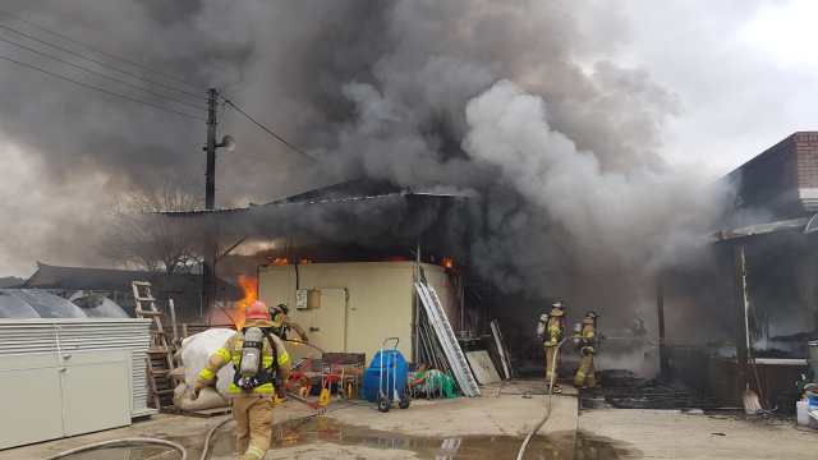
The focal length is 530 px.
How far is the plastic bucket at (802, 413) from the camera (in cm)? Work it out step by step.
Edges: (802, 400), (803, 426)
True span ≈ 34.4 cm
Span in pixels = √((803 − 802)² + (426 − 400)²) = 26 px
Depth = focal length × true span / span in pixels = 530 × 34.4 / 26 = 701.2 cm
